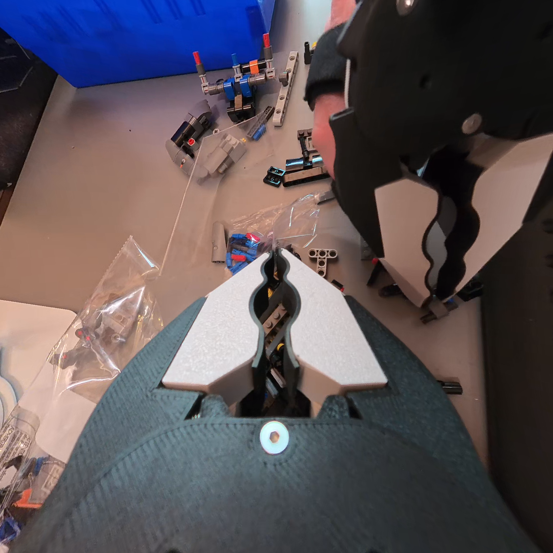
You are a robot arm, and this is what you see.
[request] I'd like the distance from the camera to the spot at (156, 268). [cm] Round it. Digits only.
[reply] 20
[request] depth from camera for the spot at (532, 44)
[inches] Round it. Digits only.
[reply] 3
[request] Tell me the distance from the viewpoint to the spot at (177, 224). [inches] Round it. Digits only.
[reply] 9
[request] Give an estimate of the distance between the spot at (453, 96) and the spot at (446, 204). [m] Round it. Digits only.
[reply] 0.08
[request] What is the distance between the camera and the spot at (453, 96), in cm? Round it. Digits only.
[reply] 8
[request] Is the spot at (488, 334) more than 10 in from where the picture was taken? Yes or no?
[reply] no
